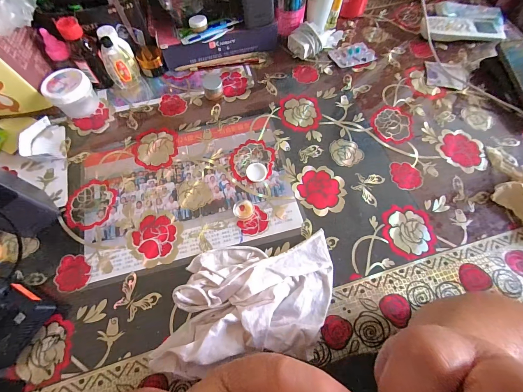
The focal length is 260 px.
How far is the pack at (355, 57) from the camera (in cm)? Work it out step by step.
Edge pixels: (332, 61), (373, 50)
True span ≈ 8.0 cm
Apparent span = √((373 − 332)² + (61 − 50)²) = 42 px
Distance from the camera = focal length × true span ÷ apparent span = 260 × 8.0 ÷ 42 = 49.5 cm
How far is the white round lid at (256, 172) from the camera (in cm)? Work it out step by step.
Edge pixels: (245, 172), (267, 172)
True span ≈ 3.5 cm
Apparent span = 267 − 245 = 22 px
Distance from the camera = focal length × true span ÷ apparent span = 260 × 3.5 ÷ 22 = 41.4 cm
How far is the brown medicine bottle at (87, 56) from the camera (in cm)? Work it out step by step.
Edge pixels: (64, 16), (102, 88)
True span ≈ 13.2 cm
Apparent span = √((102 − 64)² + (88 − 16)²) = 81 px
Distance from the camera = focal length × true span ÷ apparent span = 260 × 13.2 ÷ 81 = 42.4 cm
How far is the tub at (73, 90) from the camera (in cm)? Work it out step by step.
Edge pixels: (51, 73), (93, 114)
True span ≈ 9.7 cm
Apparent span = √((93 − 51)² + (114 − 73)²) = 59 px
Distance from the camera = focal length × true span ÷ apparent span = 260 × 9.7 ÷ 59 = 42.7 cm
